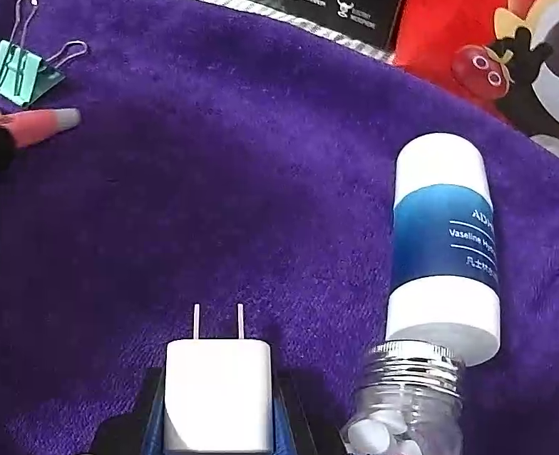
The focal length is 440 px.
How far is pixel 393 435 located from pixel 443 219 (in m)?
0.067

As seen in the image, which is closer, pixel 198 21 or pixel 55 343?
pixel 55 343

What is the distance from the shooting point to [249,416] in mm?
96

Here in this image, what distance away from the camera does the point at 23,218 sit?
5.75 inches

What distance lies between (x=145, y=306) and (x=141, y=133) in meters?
0.080

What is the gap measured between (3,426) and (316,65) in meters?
0.179

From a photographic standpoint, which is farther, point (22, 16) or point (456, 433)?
point (22, 16)

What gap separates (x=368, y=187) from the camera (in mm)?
172

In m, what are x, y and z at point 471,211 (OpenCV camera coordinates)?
(0.060, -0.006, 0.128)

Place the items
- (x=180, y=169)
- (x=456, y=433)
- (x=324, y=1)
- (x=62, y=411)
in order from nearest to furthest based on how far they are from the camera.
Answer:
(x=456, y=433) → (x=62, y=411) → (x=180, y=169) → (x=324, y=1)

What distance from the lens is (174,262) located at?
14.4 cm

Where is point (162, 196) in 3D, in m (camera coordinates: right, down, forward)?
(-0.043, -0.012, 0.159)

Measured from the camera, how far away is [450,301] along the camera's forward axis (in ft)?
0.364

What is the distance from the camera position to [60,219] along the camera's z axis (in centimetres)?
14.8

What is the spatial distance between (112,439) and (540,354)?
0.455ft

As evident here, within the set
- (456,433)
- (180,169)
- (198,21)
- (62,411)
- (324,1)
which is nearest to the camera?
(456,433)

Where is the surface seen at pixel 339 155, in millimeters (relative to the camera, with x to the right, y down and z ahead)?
(25, -30, 180)

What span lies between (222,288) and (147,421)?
61 mm

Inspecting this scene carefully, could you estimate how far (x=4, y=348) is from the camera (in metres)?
0.118

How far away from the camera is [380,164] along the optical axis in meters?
0.178

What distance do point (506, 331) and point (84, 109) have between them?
200 millimetres

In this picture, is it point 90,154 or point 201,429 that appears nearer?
point 201,429

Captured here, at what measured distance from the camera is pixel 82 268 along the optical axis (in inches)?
5.43
